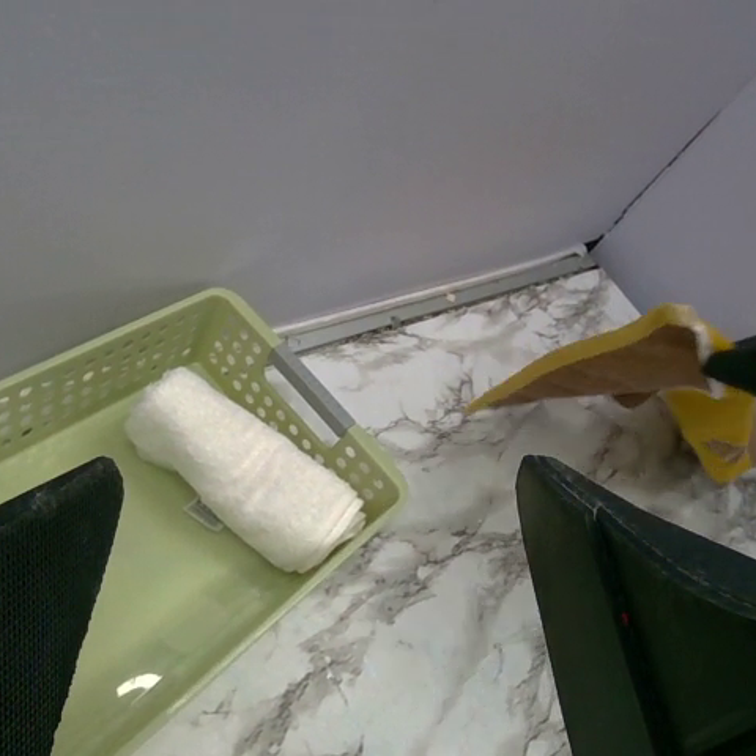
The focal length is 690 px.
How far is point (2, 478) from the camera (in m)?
0.45
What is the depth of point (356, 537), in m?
0.43
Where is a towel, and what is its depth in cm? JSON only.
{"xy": [277, 496], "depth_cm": 44.6}
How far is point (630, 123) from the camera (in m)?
0.66
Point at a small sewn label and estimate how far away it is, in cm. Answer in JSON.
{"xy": [199, 511], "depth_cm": 48.4}
